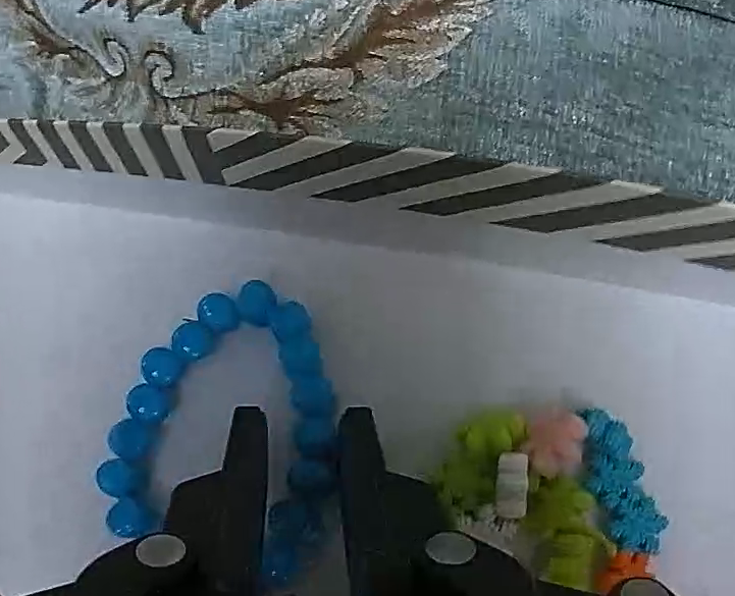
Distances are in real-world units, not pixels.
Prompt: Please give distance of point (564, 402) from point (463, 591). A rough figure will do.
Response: 6cm.

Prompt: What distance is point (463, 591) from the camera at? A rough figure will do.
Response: 7cm.

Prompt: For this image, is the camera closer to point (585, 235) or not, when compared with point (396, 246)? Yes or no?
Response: Yes.

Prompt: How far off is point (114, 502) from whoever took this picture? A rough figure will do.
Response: 13cm.

